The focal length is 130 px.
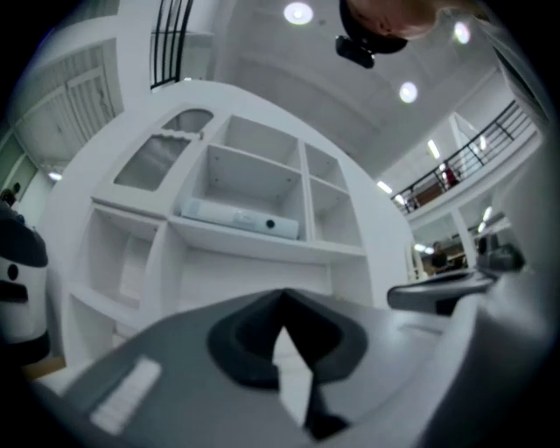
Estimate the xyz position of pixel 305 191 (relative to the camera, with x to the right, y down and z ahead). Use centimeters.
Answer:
(9.4, -12.8, 48.8)

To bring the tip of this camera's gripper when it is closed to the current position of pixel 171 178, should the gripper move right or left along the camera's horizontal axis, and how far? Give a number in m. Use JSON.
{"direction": "left", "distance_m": 0.303}

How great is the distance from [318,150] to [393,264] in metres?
1.165

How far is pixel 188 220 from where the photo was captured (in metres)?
0.282

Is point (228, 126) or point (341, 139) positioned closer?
point (228, 126)

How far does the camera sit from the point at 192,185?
367 mm

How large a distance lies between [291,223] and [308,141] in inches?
50.27

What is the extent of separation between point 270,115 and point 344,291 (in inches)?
68.92

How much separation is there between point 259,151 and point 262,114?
85.5 centimetres

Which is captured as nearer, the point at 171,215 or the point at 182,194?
the point at 171,215

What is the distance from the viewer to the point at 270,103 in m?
1.443

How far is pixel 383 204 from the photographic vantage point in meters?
1.422

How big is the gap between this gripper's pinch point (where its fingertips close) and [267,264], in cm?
45.6

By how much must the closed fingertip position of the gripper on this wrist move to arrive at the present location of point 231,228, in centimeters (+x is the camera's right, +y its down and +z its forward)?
(-13.1, -4.3, 20.5)

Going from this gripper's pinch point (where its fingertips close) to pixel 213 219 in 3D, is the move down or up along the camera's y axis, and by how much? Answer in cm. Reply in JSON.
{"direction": "up", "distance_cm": 6.7}

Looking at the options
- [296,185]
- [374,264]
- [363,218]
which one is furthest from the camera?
[363,218]

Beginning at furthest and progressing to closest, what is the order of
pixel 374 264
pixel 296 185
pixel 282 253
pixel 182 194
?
1. pixel 374 264
2. pixel 296 185
3. pixel 282 253
4. pixel 182 194

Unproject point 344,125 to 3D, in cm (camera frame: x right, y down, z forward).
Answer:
(228.2, -358.8, 382.6)

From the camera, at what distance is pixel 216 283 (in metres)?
0.436

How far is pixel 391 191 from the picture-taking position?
14.959 feet

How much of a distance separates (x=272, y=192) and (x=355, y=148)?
5.842 metres

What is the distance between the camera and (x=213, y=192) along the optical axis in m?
0.584

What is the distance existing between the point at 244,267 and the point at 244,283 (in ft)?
0.204

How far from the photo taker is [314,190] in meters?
0.610

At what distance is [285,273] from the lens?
562 mm

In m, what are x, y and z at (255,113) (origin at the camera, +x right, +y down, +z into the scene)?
(-0.264, -1.175, 1.131)

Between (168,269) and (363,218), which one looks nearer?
(168,269)
